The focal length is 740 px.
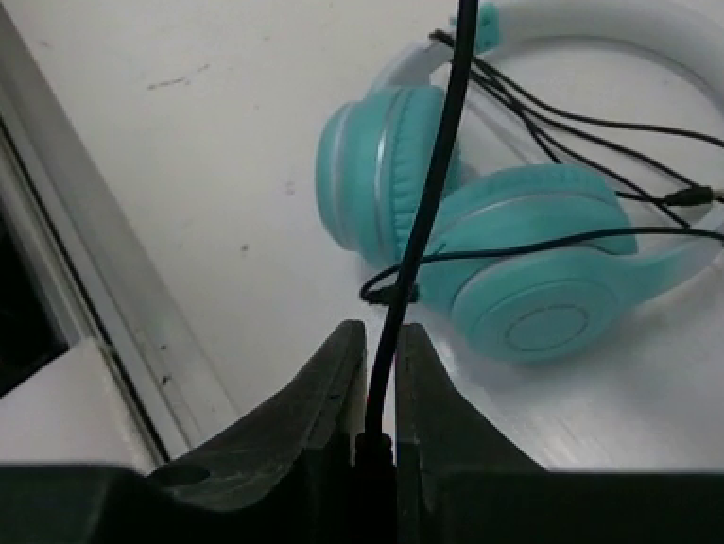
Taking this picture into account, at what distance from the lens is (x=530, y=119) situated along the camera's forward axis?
0.372 meters

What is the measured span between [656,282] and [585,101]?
0.127 m

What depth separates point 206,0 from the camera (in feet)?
1.599

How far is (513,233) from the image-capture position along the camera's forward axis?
0.862 ft

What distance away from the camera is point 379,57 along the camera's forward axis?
0.422 m

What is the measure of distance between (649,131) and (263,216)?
0.657 ft

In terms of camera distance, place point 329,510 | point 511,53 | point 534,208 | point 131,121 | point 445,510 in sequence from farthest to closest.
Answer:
1. point 131,121
2. point 511,53
3. point 534,208
4. point 329,510
5. point 445,510

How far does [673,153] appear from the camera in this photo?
1.114ft

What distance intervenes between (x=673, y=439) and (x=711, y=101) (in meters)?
0.166

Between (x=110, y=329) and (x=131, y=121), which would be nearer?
(x=110, y=329)

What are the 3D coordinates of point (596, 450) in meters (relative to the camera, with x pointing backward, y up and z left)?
(-0.295, -0.072, -0.094)

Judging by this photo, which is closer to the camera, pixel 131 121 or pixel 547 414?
pixel 547 414

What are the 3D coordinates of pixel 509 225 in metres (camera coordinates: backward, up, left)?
(-0.264, 0.017, -0.053)

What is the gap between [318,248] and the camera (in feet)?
1.235

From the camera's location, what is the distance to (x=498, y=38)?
0.385m

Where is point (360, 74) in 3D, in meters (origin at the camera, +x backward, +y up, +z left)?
(-0.421, 0.113, 0.001)

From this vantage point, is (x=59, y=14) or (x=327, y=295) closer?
(x=327, y=295)

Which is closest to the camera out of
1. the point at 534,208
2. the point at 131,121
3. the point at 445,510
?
the point at 445,510

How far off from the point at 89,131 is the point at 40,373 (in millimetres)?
160

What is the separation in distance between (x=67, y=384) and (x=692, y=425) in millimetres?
290

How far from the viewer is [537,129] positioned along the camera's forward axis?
362mm

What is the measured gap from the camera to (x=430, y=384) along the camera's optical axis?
108 millimetres

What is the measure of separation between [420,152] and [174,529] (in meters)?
0.264
